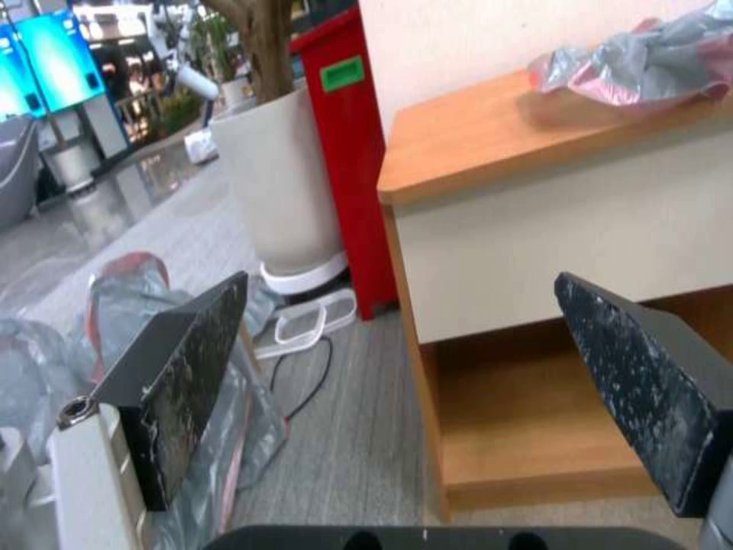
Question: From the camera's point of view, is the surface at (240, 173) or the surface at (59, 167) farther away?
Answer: the surface at (59, 167)

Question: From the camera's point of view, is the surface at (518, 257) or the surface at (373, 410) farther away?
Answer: the surface at (373, 410)

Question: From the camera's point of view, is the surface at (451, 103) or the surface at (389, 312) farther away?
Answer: the surface at (389, 312)

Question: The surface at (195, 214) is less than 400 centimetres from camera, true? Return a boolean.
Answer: true

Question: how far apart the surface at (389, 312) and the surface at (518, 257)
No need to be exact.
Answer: 66 centimetres

